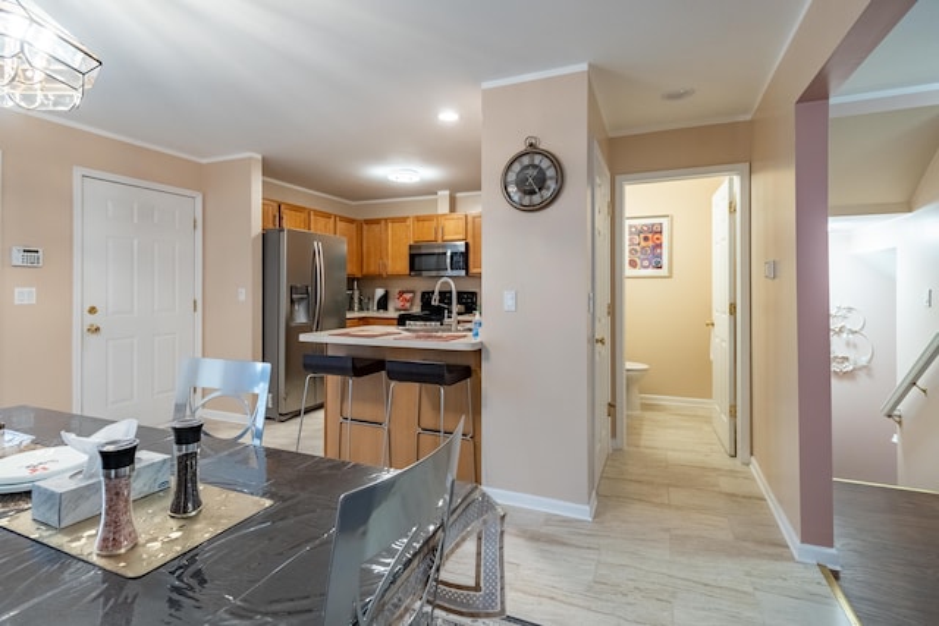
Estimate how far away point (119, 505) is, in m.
0.83
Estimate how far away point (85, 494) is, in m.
0.93
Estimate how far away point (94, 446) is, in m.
0.97
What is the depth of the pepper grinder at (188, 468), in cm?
97.5
